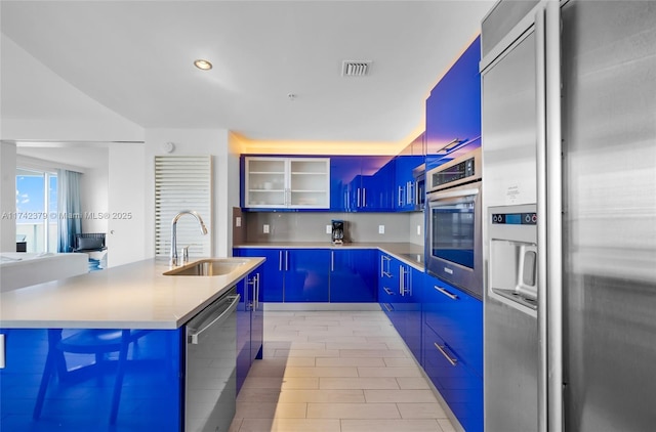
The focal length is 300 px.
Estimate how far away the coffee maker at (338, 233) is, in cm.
437.1
